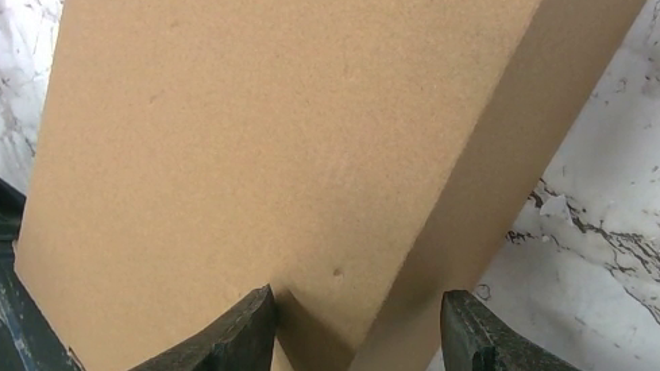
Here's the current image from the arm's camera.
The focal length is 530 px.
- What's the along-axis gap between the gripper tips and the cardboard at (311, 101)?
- About 1.2 in.
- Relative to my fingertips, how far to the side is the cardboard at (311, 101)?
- Left 0.4 in.
